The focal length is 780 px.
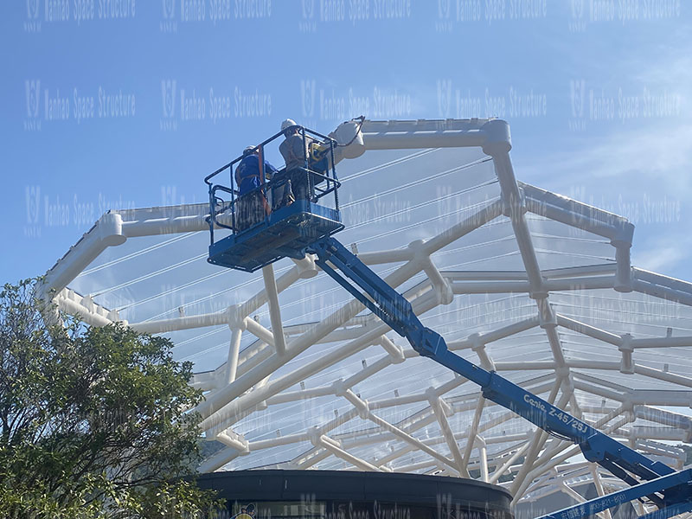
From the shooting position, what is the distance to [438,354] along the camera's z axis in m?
15.6

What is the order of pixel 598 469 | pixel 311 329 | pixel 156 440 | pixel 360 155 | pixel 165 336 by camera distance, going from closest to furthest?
pixel 156 440, pixel 360 155, pixel 311 329, pixel 165 336, pixel 598 469

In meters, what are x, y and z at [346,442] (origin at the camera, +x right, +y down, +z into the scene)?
(0.03, 10.73, 45.53)

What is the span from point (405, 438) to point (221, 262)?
2472 centimetres

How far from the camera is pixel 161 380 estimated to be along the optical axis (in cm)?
1312

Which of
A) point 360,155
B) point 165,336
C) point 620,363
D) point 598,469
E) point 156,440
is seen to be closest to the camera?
point 156,440

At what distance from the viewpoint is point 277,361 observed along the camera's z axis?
2105 centimetres

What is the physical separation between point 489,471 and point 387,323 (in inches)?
2292

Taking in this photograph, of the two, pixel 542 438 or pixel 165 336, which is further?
pixel 542 438

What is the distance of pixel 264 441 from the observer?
38.0 meters

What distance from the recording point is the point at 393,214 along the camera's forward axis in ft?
71.2

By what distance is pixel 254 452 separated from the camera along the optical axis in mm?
44625

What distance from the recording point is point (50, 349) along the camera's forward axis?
13.2 m

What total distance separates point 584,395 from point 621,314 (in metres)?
17.4

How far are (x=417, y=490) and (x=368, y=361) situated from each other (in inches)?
601

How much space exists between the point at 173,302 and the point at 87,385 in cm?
1144

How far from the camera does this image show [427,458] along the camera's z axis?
5841 centimetres

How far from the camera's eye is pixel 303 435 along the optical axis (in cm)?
4028

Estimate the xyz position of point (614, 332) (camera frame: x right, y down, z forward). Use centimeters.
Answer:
(1054, 287, 3045)

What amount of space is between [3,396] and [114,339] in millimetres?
2043

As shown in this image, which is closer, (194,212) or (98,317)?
(194,212)

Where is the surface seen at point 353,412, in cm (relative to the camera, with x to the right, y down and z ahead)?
(36, 757, 3850)

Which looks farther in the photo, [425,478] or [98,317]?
[98,317]
